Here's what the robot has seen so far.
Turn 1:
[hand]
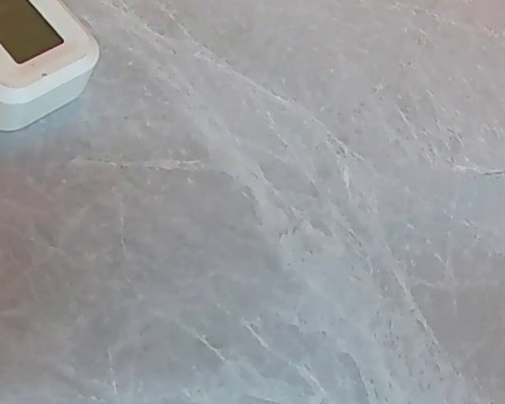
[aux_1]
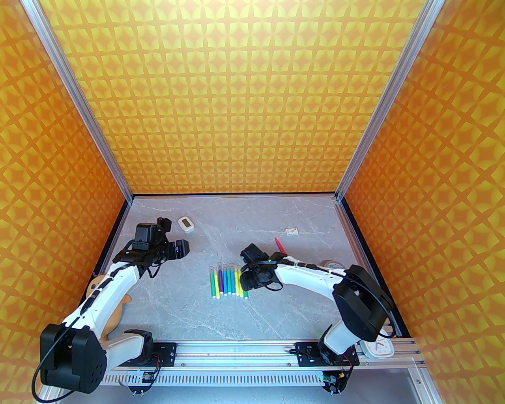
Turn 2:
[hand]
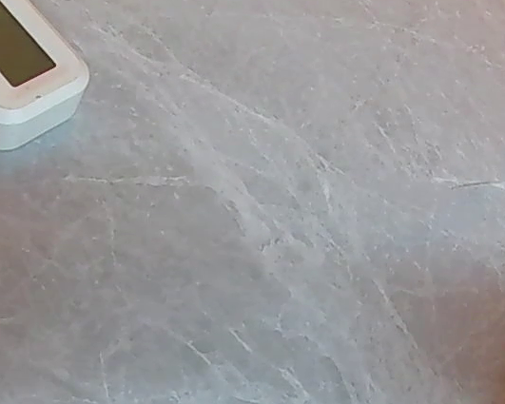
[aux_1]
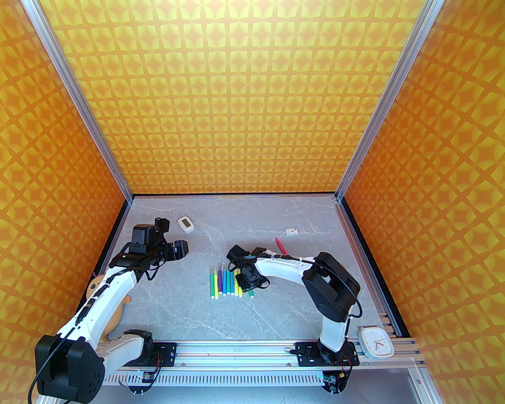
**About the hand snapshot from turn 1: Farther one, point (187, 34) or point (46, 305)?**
point (187, 34)

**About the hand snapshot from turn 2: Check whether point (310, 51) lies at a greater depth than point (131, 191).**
Yes.

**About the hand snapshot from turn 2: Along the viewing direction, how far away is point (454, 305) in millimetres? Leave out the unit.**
346

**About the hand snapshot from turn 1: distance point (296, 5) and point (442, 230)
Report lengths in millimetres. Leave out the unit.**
152

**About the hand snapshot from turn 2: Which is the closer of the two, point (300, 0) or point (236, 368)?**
point (236, 368)

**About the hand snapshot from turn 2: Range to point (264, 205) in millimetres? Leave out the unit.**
318

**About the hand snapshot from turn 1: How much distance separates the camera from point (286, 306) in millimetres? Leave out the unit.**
279

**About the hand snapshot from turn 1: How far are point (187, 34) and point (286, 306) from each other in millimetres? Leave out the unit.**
145

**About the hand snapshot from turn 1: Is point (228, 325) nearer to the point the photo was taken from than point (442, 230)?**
Yes.

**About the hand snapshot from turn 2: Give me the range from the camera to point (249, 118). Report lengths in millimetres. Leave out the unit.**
338

